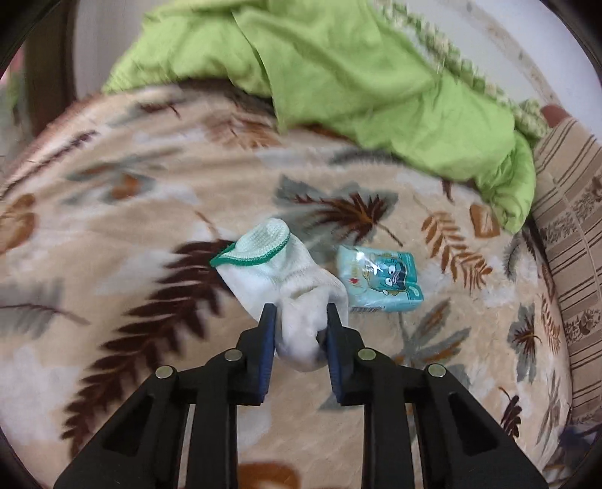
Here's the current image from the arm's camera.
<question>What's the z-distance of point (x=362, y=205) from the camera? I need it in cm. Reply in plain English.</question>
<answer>Point (x=362, y=205) lies at roughly 25.8 centimetres from the camera.</answer>
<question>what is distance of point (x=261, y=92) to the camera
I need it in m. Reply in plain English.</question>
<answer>From the lens, point (x=261, y=92) is about 0.280 metres away.</answer>
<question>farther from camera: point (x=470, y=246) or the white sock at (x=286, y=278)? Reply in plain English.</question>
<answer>Between point (x=470, y=246) and the white sock at (x=286, y=278), the more distant from the lens is point (x=470, y=246).</answer>
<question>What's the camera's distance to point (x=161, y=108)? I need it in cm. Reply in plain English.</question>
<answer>Along the camera's viewing axis, point (x=161, y=108) is 27.5 centimetres out.</answer>
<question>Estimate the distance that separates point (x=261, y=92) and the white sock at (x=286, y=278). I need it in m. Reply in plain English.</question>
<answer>In the real scene, point (x=261, y=92) and the white sock at (x=286, y=278) are separated by 0.299 metres, point to point.</answer>
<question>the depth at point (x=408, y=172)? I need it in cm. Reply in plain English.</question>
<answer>Point (x=408, y=172) lies at roughly 35.9 centimetres from the camera.</answer>
